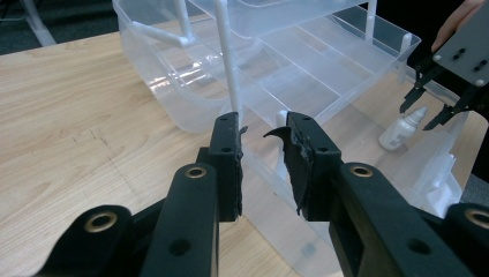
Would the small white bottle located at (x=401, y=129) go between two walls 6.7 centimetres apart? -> yes
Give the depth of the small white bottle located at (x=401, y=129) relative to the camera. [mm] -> about 367 millimetres
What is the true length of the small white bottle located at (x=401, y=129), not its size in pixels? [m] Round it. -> about 0.08 metres
